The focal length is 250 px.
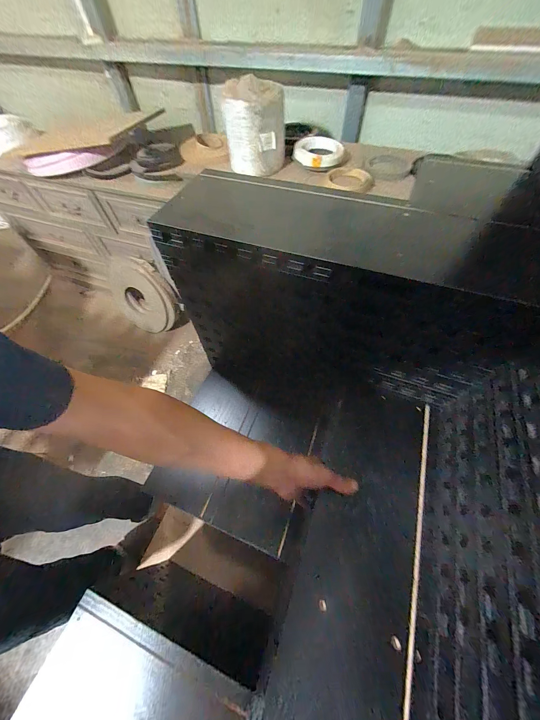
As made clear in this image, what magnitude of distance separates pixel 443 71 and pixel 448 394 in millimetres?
1076

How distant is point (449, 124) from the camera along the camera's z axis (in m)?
0.95

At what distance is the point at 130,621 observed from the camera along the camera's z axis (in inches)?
18.20

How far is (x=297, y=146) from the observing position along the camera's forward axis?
0.92 meters

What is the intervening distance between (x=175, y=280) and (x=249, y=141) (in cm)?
63.3

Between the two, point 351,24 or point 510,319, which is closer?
point 510,319

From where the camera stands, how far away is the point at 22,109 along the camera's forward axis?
1.47m

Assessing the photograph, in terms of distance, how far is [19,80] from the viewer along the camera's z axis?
1362 millimetres

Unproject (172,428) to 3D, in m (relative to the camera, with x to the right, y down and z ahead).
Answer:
(-0.117, 0.082, 0.304)

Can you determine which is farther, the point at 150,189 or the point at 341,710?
the point at 150,189

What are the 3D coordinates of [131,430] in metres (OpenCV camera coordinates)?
(-0.160, 0.081, 0.292)

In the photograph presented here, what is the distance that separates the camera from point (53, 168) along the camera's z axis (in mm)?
1009

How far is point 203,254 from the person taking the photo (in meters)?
0.39

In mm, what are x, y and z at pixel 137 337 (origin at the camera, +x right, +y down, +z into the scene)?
(-841, -141, 1611)

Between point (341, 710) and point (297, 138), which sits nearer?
point (341, 710)

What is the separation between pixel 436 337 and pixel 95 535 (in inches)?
54.36

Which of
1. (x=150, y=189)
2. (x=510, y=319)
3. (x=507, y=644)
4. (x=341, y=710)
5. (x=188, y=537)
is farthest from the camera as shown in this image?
(x=150, y=189)

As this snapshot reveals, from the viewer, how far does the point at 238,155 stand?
87.4 cm

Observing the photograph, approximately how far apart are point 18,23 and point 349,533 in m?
2.44

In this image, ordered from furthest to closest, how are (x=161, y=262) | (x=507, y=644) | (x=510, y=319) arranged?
(x=161, y=262)
(x=510, y=319)
(x=507, y=644)

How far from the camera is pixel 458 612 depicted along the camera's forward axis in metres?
0.29

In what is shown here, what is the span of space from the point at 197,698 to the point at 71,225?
5.947 feet

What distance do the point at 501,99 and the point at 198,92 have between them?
1204 mm
